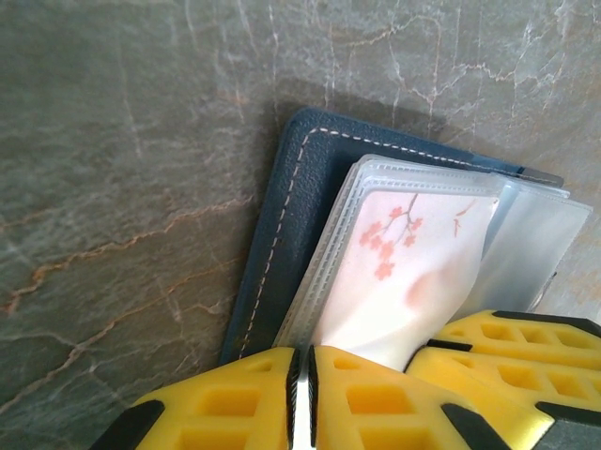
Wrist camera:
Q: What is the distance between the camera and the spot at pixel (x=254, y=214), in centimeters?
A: That's 7.3 cm.
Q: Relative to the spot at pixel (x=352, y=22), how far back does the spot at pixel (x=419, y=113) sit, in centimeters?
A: 2.3 cm.
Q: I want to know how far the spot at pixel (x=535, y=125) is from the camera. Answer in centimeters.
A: Approximately 13.7 cm.
